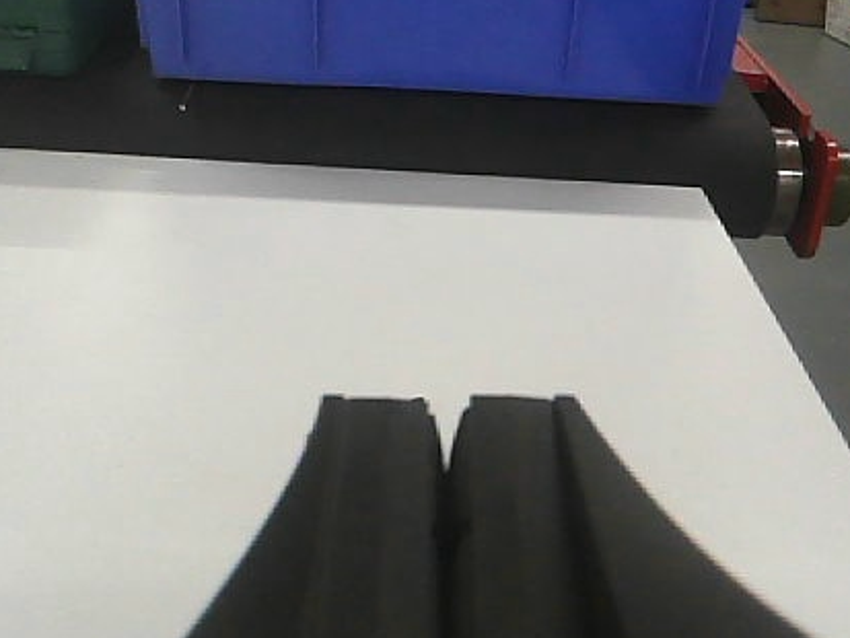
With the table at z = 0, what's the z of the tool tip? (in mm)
214 millimetres
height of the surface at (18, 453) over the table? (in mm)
0 millimetres
